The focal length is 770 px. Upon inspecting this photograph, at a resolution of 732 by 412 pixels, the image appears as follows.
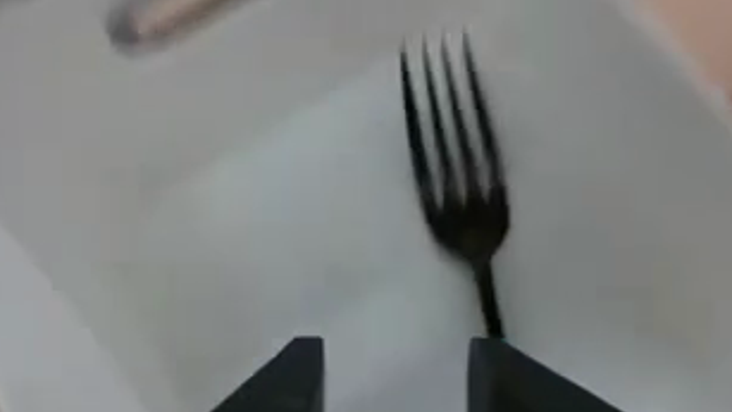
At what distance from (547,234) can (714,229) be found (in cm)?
4.1

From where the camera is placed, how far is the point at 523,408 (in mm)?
82

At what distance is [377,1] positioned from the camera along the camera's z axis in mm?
194

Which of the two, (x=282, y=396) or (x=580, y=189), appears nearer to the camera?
(x=282, y=396)

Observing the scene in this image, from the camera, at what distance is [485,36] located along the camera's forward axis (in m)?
0.23

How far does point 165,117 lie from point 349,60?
0.05 metres

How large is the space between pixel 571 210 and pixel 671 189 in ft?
0.08

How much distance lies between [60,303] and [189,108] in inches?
2.20

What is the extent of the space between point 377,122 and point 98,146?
0.250 ft

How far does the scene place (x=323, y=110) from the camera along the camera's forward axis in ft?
0.71

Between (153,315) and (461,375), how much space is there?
0.258 ft

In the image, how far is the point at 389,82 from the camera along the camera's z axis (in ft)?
0.72

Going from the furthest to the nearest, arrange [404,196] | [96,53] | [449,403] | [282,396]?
[404,196]
[449,403]
[96,53]
[282,396]

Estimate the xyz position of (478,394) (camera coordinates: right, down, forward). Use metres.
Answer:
(0.014, 0.024, 0.098)

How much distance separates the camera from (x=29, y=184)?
165 mm

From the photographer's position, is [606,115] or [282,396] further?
[606,115]

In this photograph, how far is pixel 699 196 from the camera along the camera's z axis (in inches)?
7.85

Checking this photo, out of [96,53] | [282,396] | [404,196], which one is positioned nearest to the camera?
[282,396]

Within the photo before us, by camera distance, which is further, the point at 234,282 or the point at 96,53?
the point at 234,282

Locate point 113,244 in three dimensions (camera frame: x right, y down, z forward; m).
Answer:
(-0.063, 0.010, 0.191)

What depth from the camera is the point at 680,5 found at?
0.22 m

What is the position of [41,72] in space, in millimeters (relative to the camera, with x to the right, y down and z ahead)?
(-68, -28, 161)

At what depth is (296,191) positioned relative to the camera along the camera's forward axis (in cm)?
21.2
